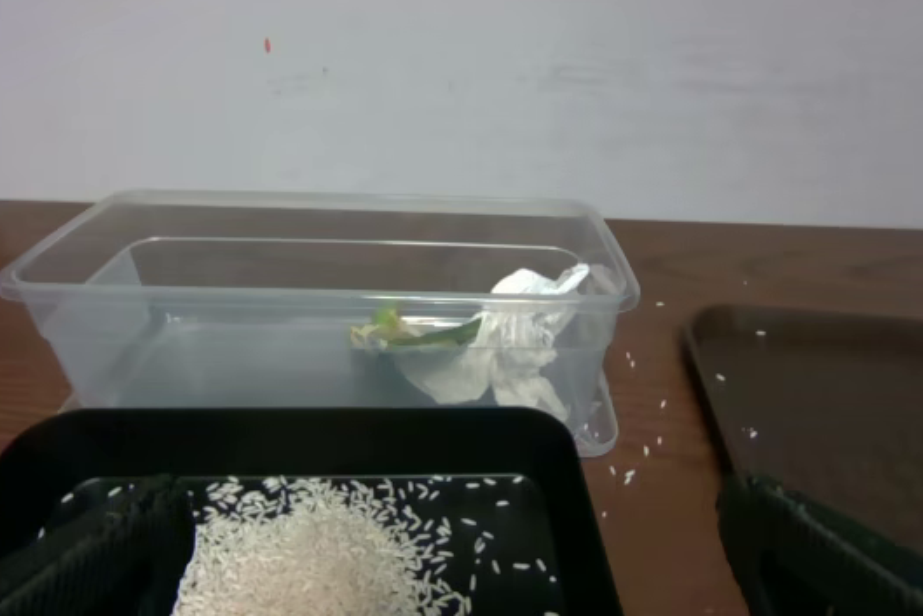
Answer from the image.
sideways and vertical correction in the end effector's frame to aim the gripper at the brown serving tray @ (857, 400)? It's 26.3 centimeters right and 14.6 centimeters down.
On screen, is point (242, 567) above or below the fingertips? Point (242, 567) appears below the fingertips in the picture.
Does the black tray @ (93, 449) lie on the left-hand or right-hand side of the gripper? Left!
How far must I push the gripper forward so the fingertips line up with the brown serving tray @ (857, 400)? Roughly 23.0 centimeters.
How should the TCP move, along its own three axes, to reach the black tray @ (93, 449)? You'd move 18.6 centimeters left, 12.4 centimeters down and 15.6 centimeters forward.
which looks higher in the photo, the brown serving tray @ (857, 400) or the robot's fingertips In the photo, the brown serving tray @ (857, 400) appears higher than the robot's fingertips.
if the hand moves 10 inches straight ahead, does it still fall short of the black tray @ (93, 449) no
